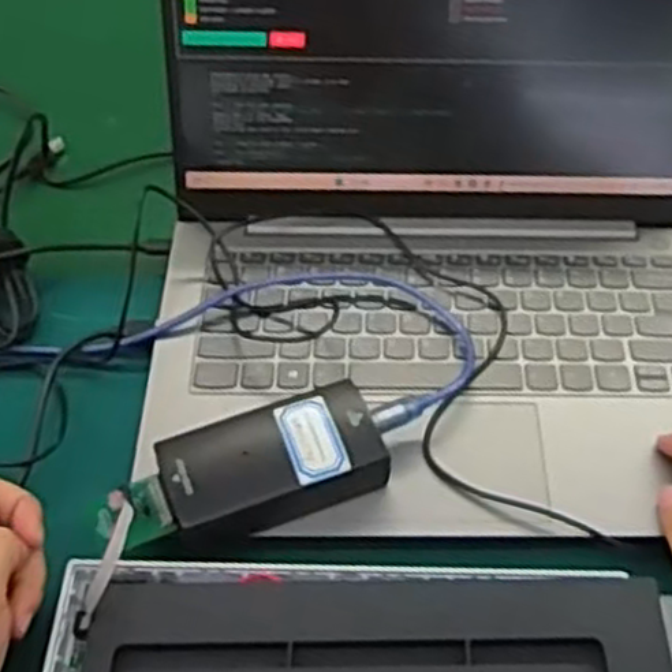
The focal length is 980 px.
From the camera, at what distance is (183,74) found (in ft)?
1.88

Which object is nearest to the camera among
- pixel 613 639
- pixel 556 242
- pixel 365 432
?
pixel 613 639

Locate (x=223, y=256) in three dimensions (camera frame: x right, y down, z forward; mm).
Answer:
(-64, -45, 567)

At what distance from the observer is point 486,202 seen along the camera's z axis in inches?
23.70

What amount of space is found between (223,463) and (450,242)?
215 millimetres

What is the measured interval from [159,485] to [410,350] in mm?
157

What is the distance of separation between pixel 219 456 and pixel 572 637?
18.0cm

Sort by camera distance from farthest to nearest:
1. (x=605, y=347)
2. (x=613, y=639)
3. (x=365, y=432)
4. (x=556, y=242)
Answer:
(x=556, y=242) → (x=605, y=347) → (x=365, y=432) → (x=613, y=639)

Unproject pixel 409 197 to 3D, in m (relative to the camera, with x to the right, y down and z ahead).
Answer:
(0.045, -0.084, 0.602)

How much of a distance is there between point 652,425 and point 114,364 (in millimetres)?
291

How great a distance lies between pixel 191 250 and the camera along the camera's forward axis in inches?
23.47

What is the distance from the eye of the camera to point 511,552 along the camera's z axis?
461mm

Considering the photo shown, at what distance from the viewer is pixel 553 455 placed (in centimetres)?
49.7

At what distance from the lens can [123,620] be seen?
0.43 m

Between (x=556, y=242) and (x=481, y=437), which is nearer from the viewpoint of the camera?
(x=481, y=437)

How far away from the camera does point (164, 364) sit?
54.0cm

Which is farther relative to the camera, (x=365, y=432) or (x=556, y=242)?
(x=556, y=242)

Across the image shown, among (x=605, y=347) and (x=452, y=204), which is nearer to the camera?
(x=605, y=347)

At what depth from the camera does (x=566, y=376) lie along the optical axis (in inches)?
20.84

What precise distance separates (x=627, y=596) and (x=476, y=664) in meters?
0.08

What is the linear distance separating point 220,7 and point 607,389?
301 mm

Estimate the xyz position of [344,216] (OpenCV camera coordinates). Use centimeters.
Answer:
(0.6, -7.3, 60.1)

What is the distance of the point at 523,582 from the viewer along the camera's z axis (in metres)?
0.44
